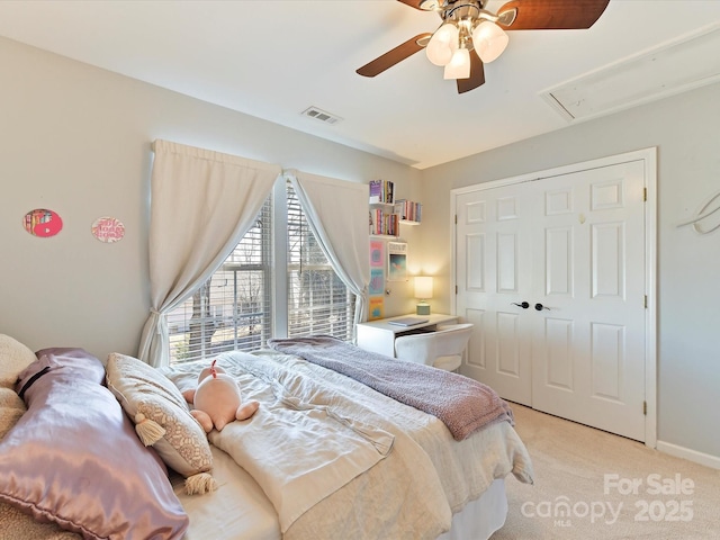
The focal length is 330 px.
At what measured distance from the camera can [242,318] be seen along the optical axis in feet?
8.68

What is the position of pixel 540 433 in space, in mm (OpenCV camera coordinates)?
(1434, 1300, 2639)

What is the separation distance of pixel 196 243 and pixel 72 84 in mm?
1098

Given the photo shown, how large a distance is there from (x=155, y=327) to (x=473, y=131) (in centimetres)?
288

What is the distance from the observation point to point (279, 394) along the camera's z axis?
1604mm

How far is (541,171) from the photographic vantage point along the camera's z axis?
9.77 feet

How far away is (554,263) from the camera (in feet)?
9.56

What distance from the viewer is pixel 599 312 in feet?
8.79

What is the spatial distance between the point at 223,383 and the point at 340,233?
6.16ft

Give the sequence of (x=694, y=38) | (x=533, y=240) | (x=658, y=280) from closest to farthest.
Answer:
(x=694, y=38)
(x=658, y=280)
(x=533, y=240)

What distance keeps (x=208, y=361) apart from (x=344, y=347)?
90 centimetres

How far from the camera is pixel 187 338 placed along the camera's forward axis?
2.37 metres

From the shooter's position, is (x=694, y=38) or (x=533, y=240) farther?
(x=533, y=240)

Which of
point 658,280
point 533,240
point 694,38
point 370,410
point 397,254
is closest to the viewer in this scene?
point 370,410

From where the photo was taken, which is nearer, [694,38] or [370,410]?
[370,410]

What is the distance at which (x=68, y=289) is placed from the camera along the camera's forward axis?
1.91 meters

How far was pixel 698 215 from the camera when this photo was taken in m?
2.23

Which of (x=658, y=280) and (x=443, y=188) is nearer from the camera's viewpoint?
(x=658, y=280)

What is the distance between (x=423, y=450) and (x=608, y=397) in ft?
7.49

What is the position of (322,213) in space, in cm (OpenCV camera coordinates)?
(-33, -50, 295)

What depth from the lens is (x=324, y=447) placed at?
115 cm

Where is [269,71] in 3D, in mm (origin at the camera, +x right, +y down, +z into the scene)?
(-553, -1212, 2027)

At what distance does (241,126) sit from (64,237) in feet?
4.54
